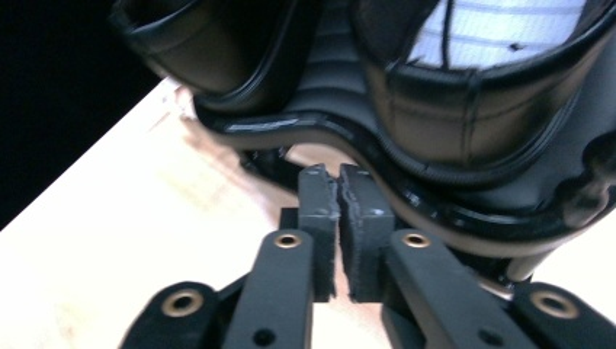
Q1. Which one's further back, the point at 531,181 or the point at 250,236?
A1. The point at 250,236 lies farther out.

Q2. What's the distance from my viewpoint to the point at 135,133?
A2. Approximately 43.6 cm.

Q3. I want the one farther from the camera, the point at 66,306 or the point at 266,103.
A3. The point at 66,306, it's more distant.

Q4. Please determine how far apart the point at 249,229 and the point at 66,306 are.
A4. Straight line: 20.2 cm.

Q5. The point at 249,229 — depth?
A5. The depth is 30.1 cm.

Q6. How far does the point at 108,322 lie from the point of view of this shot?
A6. The camera is 29.0 cm from the point at 108,322.

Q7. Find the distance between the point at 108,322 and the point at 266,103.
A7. Somewhere around 25.5 cm.

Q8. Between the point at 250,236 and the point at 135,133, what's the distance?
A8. Approximately 25.9 cm.

